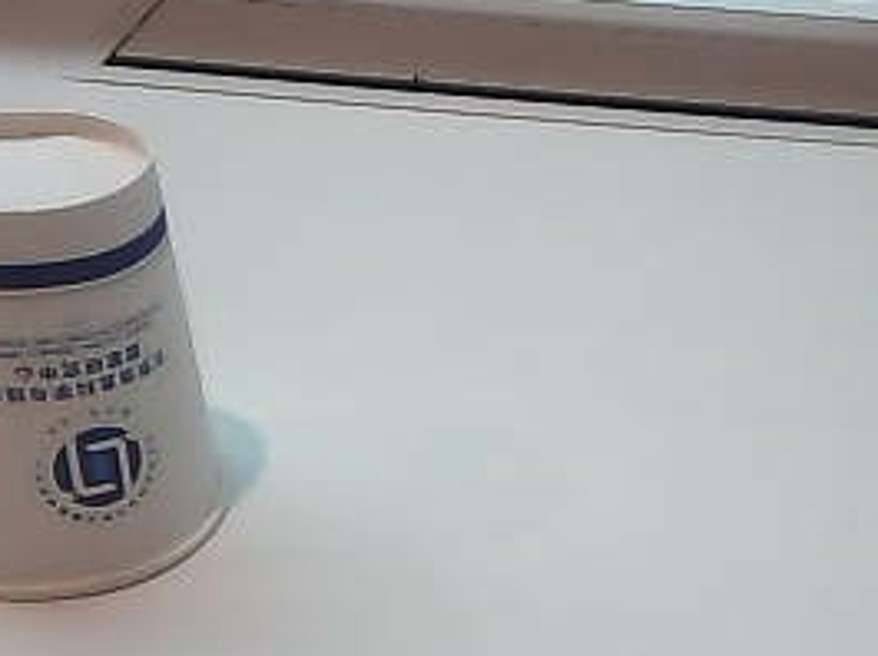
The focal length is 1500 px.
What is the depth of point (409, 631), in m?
0.326
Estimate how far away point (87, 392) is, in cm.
30.9
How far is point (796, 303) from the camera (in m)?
0.465
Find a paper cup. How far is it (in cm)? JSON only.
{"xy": [64, 478], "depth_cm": 31.6}
